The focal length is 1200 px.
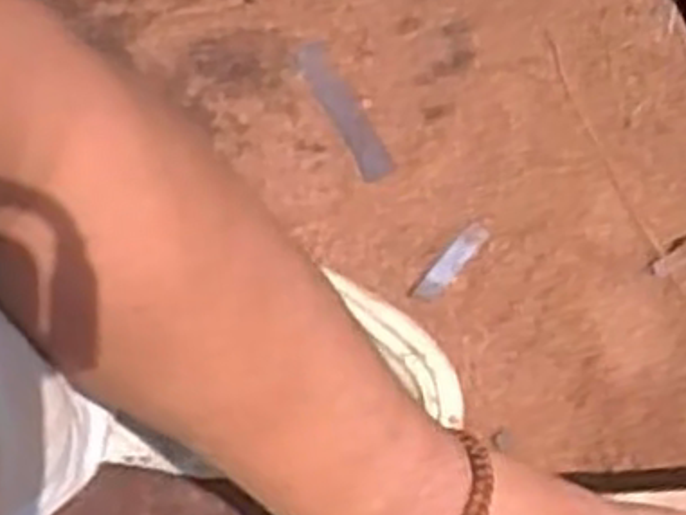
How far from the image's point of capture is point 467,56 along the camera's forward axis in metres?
0.64

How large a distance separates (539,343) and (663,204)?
0.10 meters

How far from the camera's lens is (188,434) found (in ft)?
1.21

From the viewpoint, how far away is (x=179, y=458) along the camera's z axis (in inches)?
22.49

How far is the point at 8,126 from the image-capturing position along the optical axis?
26.1 centimetres

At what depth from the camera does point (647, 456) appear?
1.977 feet

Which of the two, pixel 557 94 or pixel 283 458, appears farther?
pixel 557 94

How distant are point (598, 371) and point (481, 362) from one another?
2.36 inches

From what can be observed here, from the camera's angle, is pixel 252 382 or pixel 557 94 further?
pixel 557 94

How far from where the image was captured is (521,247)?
0.62 m

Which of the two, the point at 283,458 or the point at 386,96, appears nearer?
the point at 283,458

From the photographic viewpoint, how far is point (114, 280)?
302 mm

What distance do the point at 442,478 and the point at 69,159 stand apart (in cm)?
20.5

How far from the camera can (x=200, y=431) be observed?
1.203 feet

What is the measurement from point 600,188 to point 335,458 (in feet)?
0.97

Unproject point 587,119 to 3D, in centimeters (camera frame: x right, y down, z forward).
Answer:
(13.1, -7.4, 63.5)

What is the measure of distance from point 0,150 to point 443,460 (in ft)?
0.73

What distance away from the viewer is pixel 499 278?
623 millimetres

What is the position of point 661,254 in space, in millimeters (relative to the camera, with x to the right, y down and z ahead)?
(166, -1, 621)

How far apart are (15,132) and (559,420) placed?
40.3cm

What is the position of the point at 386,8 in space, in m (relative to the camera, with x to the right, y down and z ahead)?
(0.023, -0.135, 0.646)
